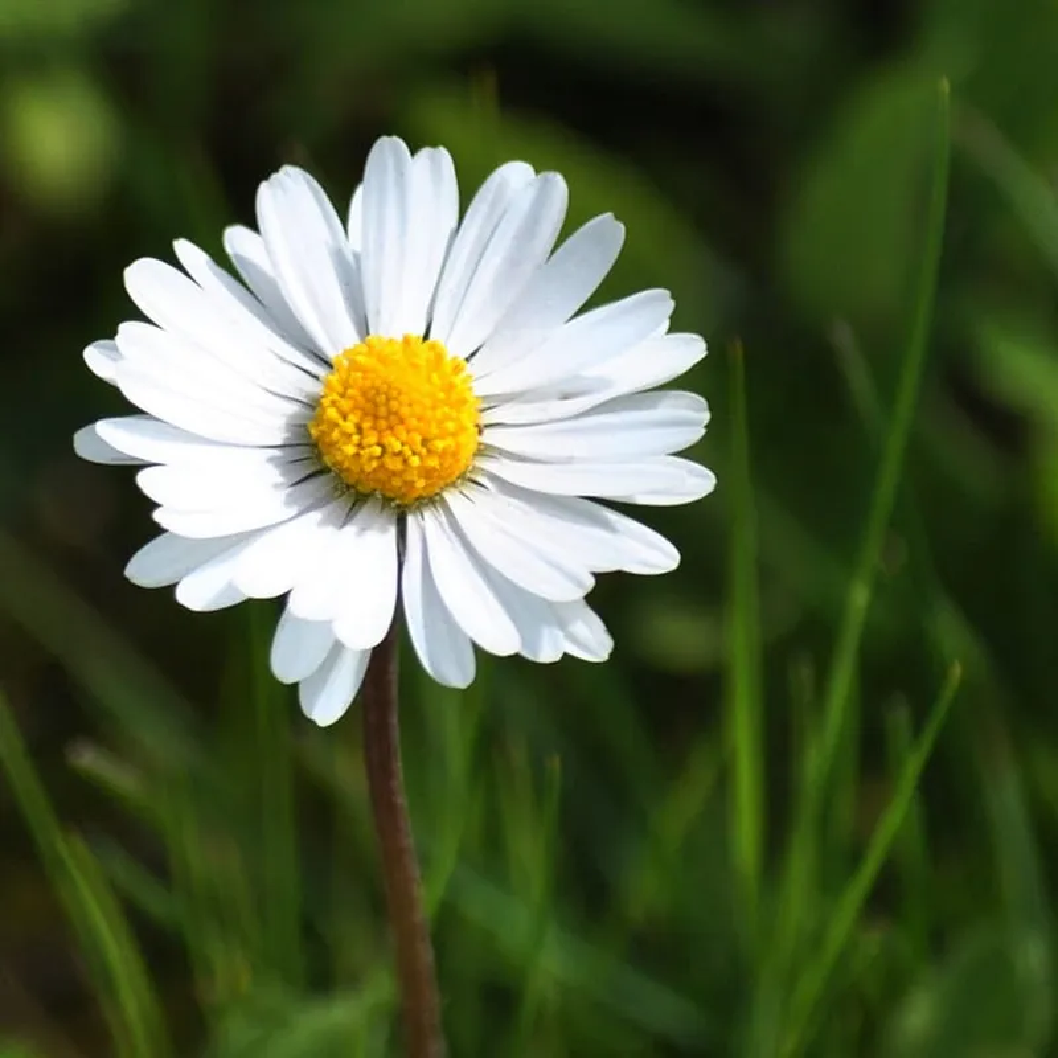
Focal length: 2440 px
Operator: Is the single bloom's width bigger than 6 centimetres? Return JSON.
Robot: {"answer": false}
